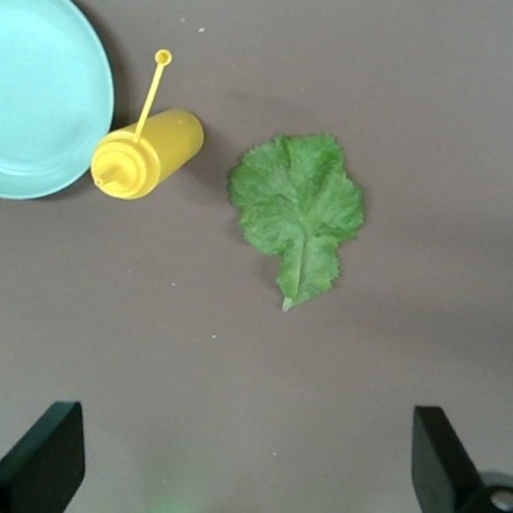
State the gripper-frame displacement from the fingertips to the green lettuce leaf seen at 292,190.
(a) right: 1 inch, up: 2 inches, forward: 14 inches
(b) right: 1 inch, down: 2 inches, forward: 14 inches

(a)

how much to move the arm left or right and up or down so it lines up with the yellow squeeze bottle seen at 136,156
(a) right: 3 inches, up: 3 inches
(b) left: 3 inches, up: 3 inches
(c) right: 3 inches, down: 3 inches
(d) left: 3 inches, down: 3 inches

(b)

Estimate how far from the lens the yellow squeeze bottle seen at 136,156 is.
(a) 9 inches
(b) 14 inches

(b)

